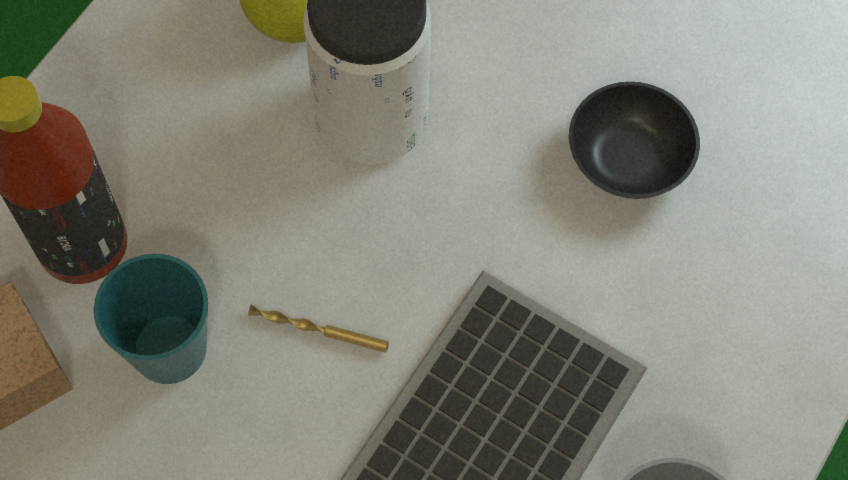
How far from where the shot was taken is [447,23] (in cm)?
109.6

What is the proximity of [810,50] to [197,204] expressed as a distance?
47.0cm

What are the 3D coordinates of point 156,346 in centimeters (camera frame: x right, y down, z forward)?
(-18.1, 7.2, 98.3)

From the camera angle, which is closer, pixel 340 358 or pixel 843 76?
pixel 340 358

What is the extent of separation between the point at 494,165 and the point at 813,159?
0.232m

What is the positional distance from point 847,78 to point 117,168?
541 mm

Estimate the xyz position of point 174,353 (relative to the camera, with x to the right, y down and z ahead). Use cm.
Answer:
(-15.5, 7.0, 90.2)

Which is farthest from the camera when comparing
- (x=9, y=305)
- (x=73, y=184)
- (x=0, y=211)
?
(x=0, y=211)

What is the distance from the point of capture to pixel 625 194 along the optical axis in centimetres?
100.7

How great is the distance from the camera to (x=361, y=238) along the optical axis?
102.3cm

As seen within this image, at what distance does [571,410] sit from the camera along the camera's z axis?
95.9cm

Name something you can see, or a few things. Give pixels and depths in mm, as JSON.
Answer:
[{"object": "cup", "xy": [155, 316], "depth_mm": 988}, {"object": "bowl", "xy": [634, 140], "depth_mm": 1053}]

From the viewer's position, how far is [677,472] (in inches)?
34.68

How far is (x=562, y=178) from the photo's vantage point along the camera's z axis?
1044 millimetres

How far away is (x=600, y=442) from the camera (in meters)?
0.952

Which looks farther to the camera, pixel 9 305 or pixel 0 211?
pixel 0 211

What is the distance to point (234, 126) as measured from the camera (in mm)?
1057

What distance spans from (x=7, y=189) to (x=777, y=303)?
51.9 centimetres
